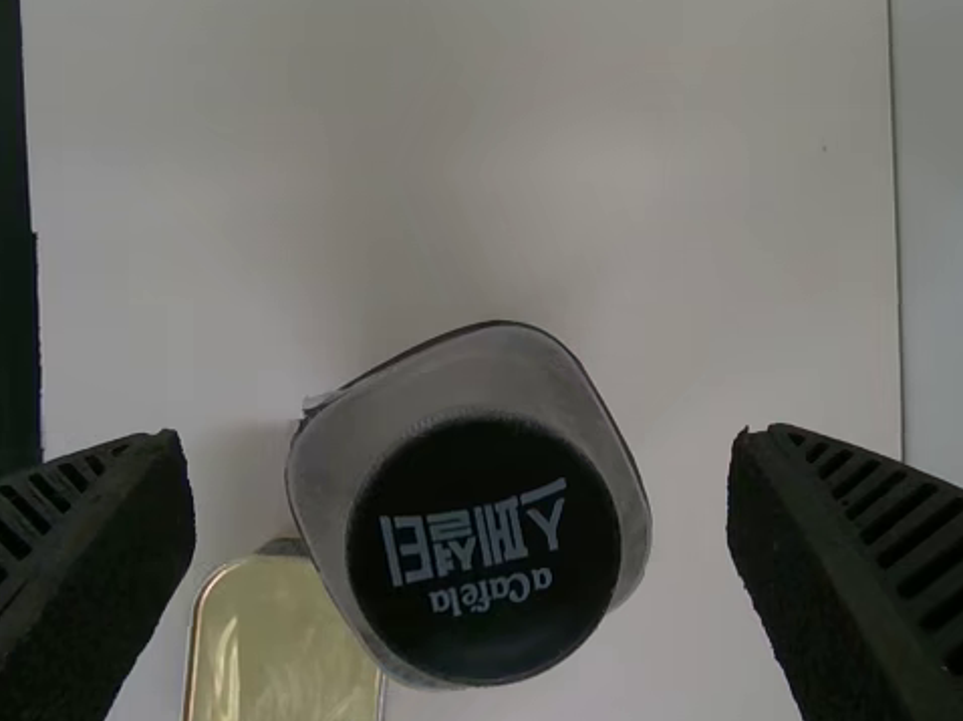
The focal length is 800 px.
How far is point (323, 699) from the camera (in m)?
0.224
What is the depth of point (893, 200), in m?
0.288
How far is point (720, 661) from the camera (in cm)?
28.3
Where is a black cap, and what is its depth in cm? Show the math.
Pixel: (482, 540)
Endpoints: (388, 645), (580, 453)
Apparent span = √((580 - 388)² + (645 - 453)²) = 272 px
Actual span ≈ 3.8 cm
Distance = focal length × actual span / apparent span = 800 × 3.8 / 272 = 11.2 cm
